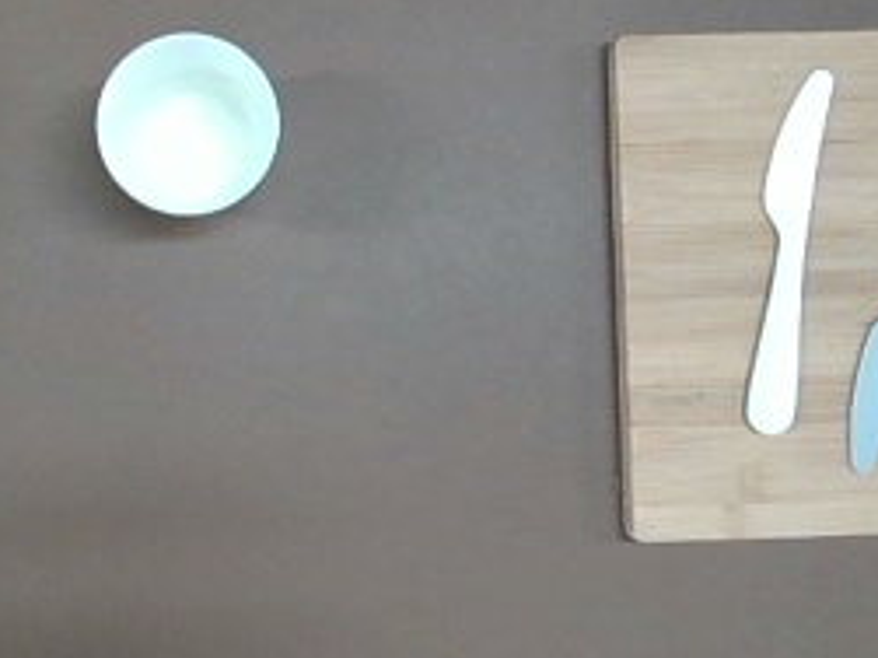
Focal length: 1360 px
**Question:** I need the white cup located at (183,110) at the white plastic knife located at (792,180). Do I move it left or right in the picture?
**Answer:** right

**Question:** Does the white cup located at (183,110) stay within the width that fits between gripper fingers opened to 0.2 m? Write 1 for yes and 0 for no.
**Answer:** 1

